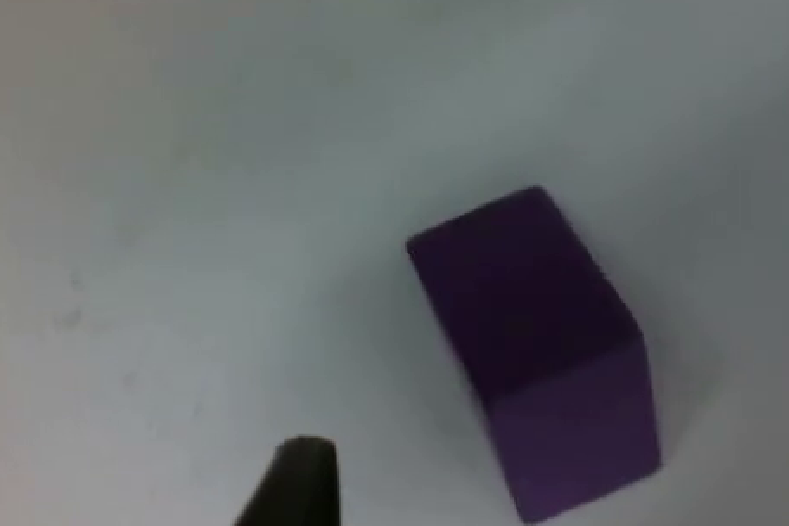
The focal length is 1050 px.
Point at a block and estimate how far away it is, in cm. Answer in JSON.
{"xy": [540, 343], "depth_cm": 17.5}
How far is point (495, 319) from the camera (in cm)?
18.1
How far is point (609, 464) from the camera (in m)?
0.193
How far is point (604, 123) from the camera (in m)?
0.205
